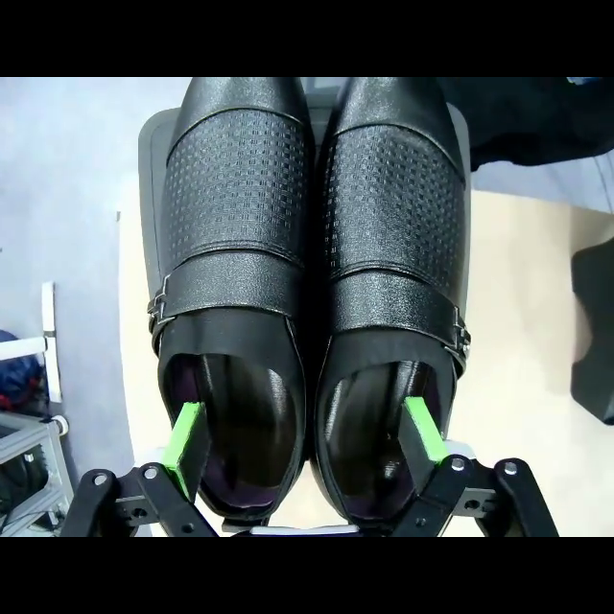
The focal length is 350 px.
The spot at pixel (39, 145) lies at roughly 1180 mm from the camera.
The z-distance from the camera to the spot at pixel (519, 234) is 306 mm.
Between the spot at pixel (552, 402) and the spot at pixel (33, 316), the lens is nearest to the spot at pixel (552, 402).
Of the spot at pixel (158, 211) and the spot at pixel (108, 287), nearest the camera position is the spot at pixel (158, 211).
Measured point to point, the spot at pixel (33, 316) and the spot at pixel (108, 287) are 447 mm apart.
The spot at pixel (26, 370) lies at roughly 1122 mm from the camera.
